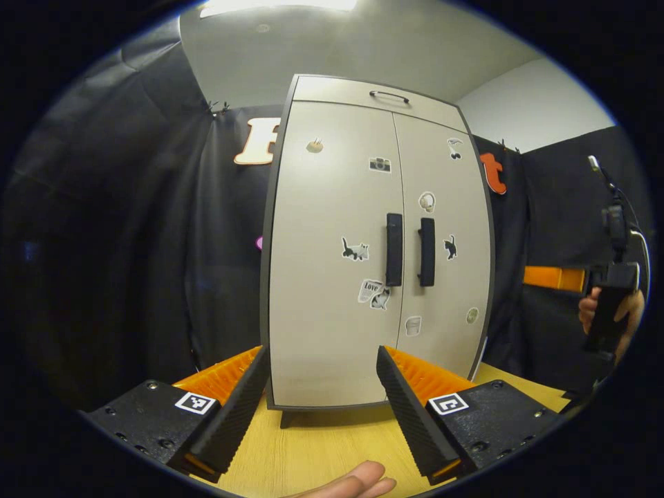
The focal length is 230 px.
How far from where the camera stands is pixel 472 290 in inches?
16.67

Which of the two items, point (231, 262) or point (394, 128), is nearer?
point (394, 128)

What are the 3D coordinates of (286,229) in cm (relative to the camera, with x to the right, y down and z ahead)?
(-7.9, -3.8, 37.8)

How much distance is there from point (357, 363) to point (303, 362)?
4.15 inches

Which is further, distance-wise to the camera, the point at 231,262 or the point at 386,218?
the point at 231,262

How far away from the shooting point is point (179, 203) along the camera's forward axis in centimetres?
65.4

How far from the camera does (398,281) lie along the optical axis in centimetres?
36.5

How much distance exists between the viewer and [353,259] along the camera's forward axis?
0.391m

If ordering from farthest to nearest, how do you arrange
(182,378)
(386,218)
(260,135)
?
(260,135) → (182,378) → (386,218)

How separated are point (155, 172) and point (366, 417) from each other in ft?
3.428

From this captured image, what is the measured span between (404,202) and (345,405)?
516mm

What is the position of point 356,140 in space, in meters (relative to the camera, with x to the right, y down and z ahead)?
(0.053, -0.259, 0.414)

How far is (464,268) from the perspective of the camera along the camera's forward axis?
42.2 centimetres

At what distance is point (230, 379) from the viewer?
0.296 feet

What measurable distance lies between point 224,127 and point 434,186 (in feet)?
3.065

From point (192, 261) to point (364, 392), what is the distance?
766 mm

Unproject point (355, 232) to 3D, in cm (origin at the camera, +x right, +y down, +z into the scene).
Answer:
(4.3, -3.5, 39.5)

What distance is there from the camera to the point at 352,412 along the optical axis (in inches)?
19.19

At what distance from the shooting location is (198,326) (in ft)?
2.368

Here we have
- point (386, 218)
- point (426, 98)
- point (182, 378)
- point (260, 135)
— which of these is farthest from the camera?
point (260, 135)

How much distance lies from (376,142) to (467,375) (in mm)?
693

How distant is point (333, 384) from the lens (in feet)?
1.234

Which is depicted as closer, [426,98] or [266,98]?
[426,98]
